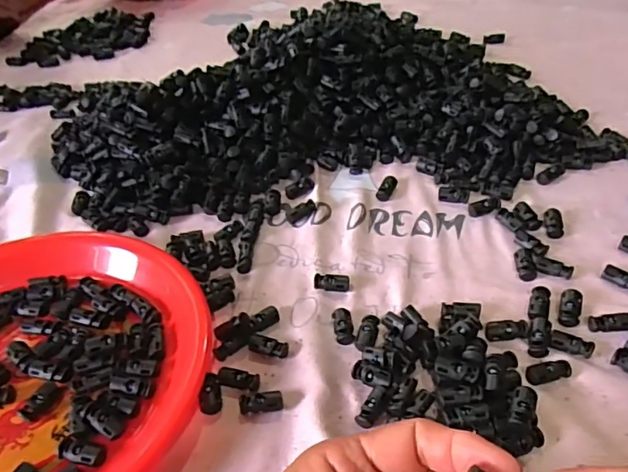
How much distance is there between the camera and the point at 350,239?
17.05 inches

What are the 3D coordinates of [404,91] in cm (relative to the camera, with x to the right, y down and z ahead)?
(9.2, -14.3, 54.2)

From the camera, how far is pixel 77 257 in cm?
41.2

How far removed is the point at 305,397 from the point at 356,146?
27.4 centimetres

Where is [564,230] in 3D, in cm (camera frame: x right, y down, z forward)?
(20.8, -0.3, 42.3)

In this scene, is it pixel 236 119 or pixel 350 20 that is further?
pixel 350 20

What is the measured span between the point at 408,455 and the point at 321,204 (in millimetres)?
289

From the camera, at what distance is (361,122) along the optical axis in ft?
1.710

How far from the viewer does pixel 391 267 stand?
0.407m

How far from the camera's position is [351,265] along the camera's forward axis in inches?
16.13

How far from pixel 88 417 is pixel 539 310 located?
307 millimetres

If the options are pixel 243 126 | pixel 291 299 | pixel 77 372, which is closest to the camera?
pixel 77 372

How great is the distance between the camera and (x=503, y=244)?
417 mm

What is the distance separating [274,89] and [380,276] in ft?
0.769

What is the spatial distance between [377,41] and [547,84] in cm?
19.9

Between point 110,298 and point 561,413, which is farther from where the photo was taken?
point 110,298

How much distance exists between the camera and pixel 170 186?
47.1cm

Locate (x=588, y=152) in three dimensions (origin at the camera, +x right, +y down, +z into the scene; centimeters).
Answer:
(25.7, -7.5, 48.7)

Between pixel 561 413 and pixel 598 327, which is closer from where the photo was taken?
pixel 561 413

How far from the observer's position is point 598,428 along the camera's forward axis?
0.293 metres

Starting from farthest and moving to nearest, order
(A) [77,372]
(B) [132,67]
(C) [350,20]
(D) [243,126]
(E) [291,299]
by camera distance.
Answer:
(B) [132,67]
(C) [350,20]
(D) [243,126]
(E) [291,299]
(A) [77,372]

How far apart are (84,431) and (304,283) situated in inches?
7.22

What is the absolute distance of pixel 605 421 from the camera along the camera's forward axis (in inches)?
11.69
